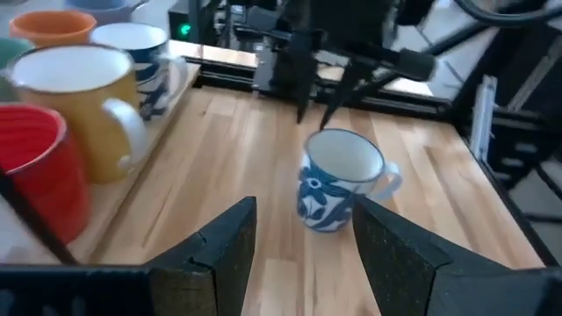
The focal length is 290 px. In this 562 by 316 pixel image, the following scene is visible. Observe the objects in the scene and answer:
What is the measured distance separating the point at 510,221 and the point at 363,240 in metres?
0.448

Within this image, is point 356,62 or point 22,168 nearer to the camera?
point 22,168

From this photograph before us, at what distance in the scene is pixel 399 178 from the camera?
29.8 centimetres

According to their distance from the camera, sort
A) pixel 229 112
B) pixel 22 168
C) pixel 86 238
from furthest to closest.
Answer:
pixel 229 112, pixel 86 238, pixel 22 168

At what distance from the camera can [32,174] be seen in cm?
18.3

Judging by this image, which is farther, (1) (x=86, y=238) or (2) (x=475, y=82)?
(2) (x=475, y=82)

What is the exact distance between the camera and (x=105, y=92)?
0.237m

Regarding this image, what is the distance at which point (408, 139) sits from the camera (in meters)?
0.533

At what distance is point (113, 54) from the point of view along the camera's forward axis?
0.906ft

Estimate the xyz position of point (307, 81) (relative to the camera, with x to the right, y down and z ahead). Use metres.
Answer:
(0.025, -0.080, 0.288)

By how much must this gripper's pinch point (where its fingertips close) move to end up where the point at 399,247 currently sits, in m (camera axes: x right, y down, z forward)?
(0.020, 0.004, -0.036)

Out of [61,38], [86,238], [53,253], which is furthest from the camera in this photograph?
[61,38]

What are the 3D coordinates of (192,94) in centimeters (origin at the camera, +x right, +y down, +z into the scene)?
(-17.1, -12.5, 53.7)

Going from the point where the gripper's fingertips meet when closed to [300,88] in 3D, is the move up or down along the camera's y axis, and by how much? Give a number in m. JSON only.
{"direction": "up", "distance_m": 0.093}

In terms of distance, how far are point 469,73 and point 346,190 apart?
0.426 m

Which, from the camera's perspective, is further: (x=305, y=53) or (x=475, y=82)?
(x=475, y=82)

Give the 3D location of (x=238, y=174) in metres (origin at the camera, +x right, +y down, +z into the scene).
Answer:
(-0.063, 0.020, 0.406)

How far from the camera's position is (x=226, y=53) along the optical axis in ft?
2.213

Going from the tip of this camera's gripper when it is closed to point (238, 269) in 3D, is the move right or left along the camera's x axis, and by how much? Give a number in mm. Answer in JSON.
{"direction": "left", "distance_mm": 22}

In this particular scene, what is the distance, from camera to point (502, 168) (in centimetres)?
64.8

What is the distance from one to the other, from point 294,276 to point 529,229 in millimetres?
355

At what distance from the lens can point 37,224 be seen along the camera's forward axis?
0.609 ft

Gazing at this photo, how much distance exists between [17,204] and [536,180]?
263.7 centimetres

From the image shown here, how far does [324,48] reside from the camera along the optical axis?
0.276 m

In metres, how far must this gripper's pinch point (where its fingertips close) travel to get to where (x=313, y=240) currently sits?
0.249

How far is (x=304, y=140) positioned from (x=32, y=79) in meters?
0.350

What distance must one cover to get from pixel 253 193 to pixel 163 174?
0.410ft
